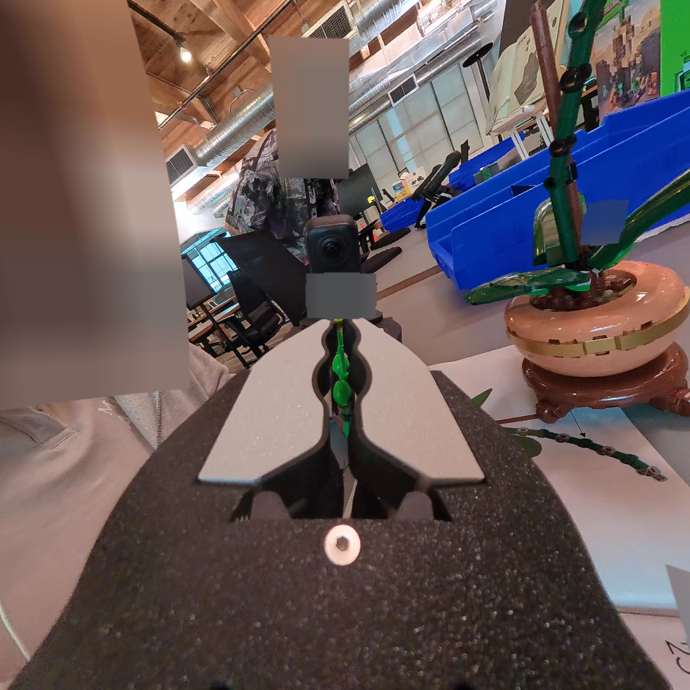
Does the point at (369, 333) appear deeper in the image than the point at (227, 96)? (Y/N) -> N
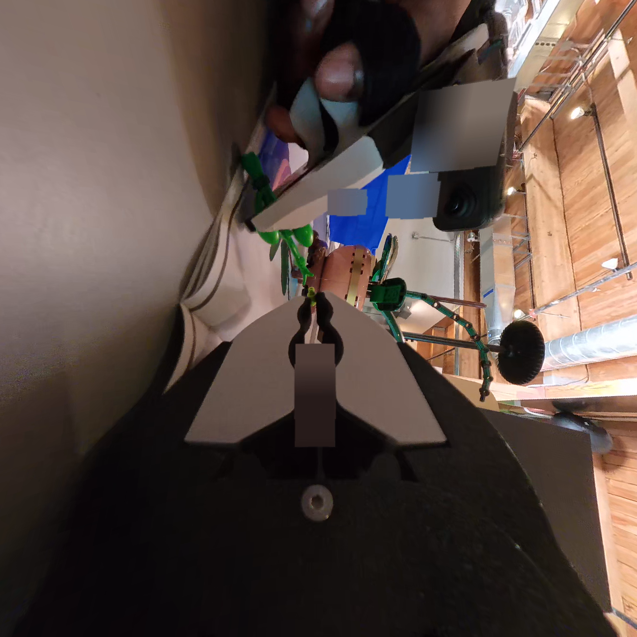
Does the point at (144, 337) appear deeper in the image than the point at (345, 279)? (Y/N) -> N
